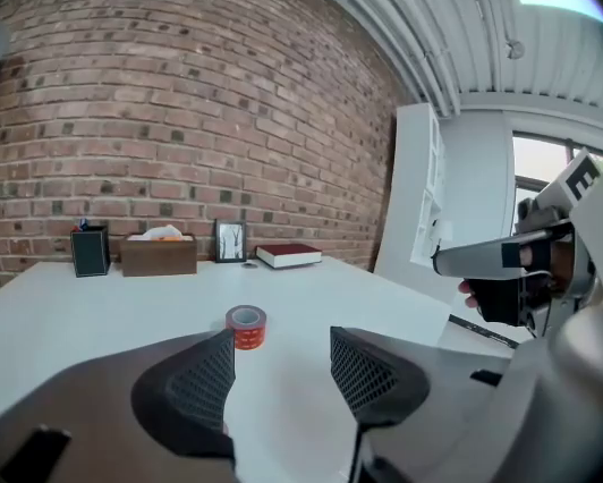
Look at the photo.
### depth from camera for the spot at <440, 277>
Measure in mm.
Around 926 mm

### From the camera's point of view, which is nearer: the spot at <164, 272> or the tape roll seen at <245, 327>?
The tape roll seen at <245, 327>

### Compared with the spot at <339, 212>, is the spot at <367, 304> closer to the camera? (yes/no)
Yes

